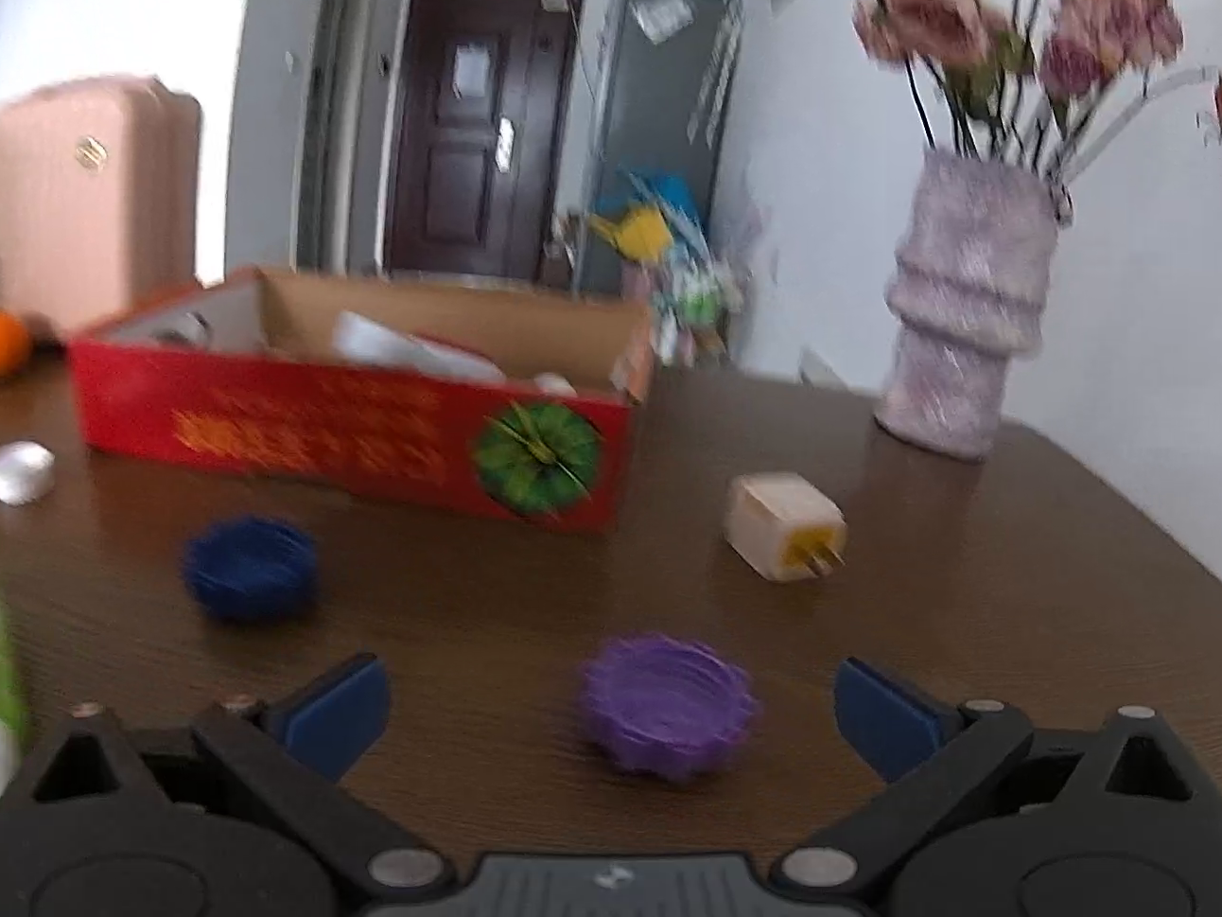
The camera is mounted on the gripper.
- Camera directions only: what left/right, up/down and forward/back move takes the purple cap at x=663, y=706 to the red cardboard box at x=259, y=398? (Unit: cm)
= left by 18.7, up by 11.1, forward by 10.1
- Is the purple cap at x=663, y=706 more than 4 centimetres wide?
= Yep.
